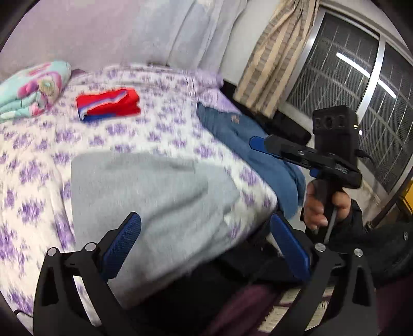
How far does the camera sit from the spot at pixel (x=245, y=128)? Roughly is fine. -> 68 cm.
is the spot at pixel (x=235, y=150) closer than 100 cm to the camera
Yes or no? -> Yes.
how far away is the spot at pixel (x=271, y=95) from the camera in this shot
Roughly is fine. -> 87 cm.
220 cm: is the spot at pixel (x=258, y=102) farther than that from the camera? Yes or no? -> No.
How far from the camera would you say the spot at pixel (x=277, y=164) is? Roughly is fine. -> 52 cm.
